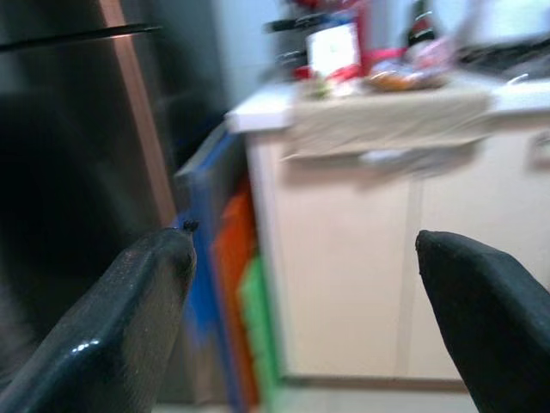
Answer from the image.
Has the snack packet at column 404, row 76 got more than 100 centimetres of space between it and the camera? No
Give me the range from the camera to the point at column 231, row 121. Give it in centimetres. Approximately 61.6 centimetres
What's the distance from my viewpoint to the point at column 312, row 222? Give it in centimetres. Approximately 68.8 centimetres
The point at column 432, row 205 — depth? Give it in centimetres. Approximately 63.7 centimetres
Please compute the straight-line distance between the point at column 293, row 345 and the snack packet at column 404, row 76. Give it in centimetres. Approximately 64.4 centimetres
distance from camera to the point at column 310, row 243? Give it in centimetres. Approximately 71.2 centimetres
